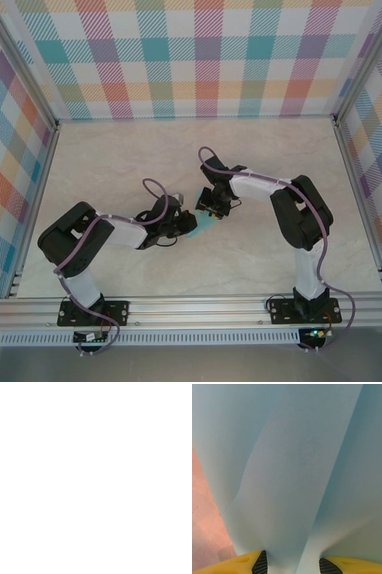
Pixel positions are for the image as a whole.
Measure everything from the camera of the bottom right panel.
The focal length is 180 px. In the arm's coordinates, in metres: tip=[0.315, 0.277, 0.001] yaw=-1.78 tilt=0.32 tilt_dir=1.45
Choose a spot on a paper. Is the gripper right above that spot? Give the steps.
Paper: at (301, 465)
Spot straight below the gripper: (297, 559)
Gap right in the picture ≈ 0.003 m
Gap up in the picture ≈ 0.053 m
Picture right, in the arm's axes = (cos(yaw), sin(yaw)) = (cos(-1.78), sin(-1.78)) = (-0.208, -0.978)
Picture up, in the arm's axes = (-sin(yaw), cos(yaw)) = (0.978, -0.208)
Move = gap right · picture right + gap up · picture up = 0.003 · (-0.208, -0.978) + 0.053 · (0.978, -0.208) = (0.051, -0.014) m
Goal = tip + move = (0.315, 0.277) + (0.051, -0.014) = (0.366, 0.263) m
Length of the move = √(0.051² + (-0.014)²) = 0.053 m
Lined up (within 0.02 m)? 0.053 ≥ 0.02, so no
